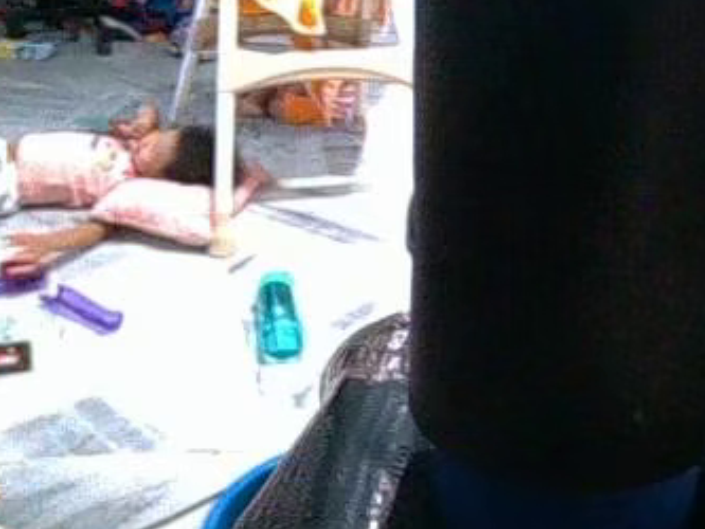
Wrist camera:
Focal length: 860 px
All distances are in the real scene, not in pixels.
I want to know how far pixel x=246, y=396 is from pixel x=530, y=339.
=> The distance is about 1373 millimeters.
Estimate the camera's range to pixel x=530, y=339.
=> Estimated at 55 millimeters.
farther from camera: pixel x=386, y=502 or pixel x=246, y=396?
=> Pixel x=246, y=396 is farther.
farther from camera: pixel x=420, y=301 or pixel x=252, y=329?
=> I'd go with pixel x=252, y=329.
